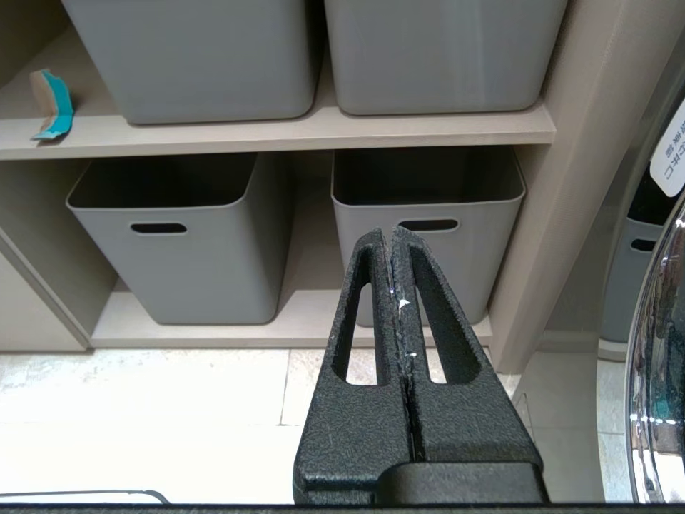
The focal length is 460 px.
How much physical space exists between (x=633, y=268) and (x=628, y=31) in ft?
0.647

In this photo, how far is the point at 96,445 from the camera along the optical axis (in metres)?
0.754

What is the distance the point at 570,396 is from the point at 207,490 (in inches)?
21.02

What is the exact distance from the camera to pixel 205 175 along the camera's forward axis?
0.902 metres

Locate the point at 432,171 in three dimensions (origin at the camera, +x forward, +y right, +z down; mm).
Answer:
(862, 166, -159)

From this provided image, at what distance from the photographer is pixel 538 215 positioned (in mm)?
568

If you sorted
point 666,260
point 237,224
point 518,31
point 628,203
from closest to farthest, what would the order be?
1. point 666,260
2. point 628,203
3. point 518,31
4. point 237,224

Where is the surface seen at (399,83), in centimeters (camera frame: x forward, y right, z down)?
(50.2, 6.2, -18.8)

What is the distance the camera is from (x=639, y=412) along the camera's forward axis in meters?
0.339

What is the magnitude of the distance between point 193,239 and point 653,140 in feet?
1.830

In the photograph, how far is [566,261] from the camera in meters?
0.580

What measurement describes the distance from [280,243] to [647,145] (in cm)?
63.2

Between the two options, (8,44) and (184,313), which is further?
(184,313)

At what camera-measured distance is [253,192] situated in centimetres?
66.1

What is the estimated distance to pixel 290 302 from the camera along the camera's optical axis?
0.881 m

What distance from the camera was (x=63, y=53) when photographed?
720 mm

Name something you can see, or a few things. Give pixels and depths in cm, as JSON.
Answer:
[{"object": "pale floor tiles", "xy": [105, 399], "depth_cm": 80.9}]

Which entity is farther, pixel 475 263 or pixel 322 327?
pixel 322 327
